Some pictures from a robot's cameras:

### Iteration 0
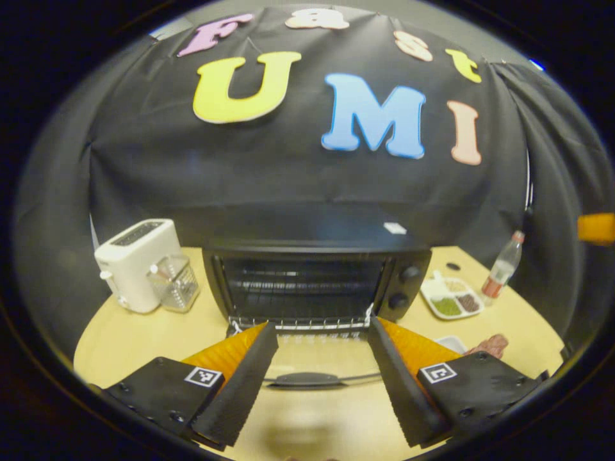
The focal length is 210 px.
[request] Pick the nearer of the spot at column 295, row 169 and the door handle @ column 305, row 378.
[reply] door handle @ column 305, row 378
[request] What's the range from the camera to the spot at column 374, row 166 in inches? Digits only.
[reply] 22
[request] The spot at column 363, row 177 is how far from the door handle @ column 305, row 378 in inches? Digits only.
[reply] 23

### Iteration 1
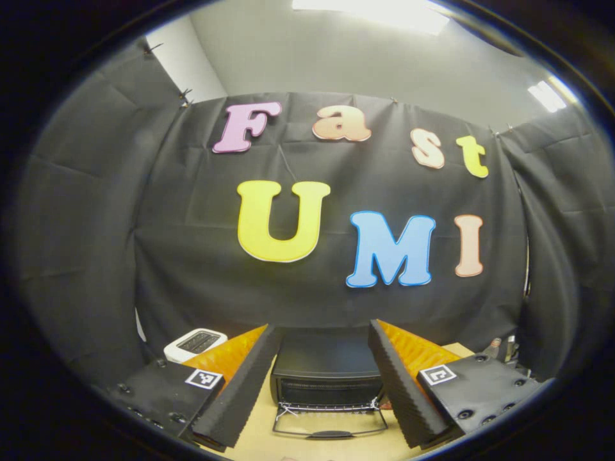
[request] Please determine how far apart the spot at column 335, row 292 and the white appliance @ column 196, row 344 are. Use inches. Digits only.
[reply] 20
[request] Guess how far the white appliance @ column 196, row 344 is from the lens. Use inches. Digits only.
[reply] 18

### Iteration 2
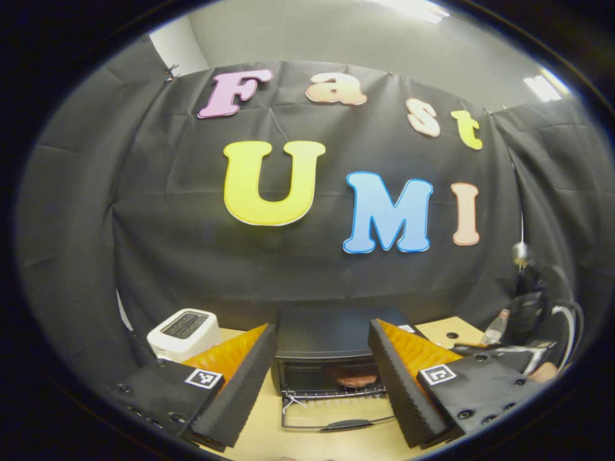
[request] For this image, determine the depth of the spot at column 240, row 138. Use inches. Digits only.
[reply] 25
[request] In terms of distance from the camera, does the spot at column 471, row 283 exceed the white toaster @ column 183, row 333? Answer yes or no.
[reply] yes
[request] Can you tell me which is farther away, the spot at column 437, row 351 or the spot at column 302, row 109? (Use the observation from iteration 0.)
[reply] spot at column 302, row 109

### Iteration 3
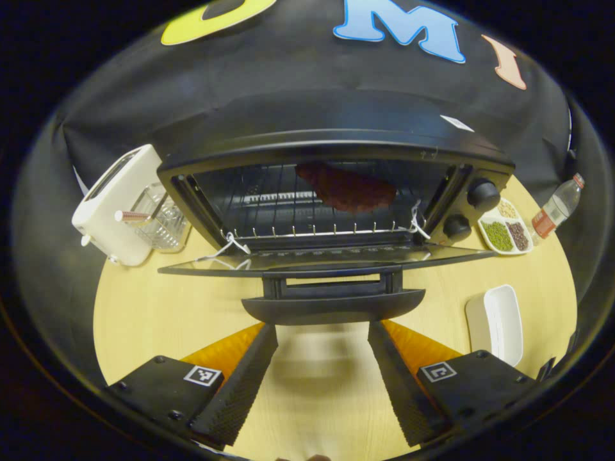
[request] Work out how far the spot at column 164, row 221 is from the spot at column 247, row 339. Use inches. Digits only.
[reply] 12
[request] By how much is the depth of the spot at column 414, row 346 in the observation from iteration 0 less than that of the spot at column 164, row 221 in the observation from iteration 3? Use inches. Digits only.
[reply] 8
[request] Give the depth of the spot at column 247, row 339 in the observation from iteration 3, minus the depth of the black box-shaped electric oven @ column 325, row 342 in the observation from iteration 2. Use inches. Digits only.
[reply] -10
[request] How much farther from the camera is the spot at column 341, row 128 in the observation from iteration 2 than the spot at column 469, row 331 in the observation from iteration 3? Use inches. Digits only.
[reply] 20
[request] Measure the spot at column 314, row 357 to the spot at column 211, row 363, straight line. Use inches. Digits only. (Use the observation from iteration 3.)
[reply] 6
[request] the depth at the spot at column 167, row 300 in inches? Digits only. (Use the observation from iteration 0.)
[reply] 13
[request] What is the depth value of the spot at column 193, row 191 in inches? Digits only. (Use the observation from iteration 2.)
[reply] 25
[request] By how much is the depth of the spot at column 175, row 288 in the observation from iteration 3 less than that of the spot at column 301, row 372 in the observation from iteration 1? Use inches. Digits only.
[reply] 4
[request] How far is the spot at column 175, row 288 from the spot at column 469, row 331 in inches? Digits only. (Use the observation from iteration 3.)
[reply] 16
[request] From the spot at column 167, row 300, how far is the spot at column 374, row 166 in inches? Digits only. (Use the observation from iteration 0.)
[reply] 26
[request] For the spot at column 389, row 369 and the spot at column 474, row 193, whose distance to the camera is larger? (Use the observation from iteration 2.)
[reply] spot at column 474, row 193
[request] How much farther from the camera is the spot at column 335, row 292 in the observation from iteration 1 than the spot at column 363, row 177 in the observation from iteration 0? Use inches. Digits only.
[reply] 5
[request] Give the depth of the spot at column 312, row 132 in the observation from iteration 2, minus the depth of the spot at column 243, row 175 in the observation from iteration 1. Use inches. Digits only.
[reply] -4
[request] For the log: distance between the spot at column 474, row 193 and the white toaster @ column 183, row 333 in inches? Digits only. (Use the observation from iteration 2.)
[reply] 48
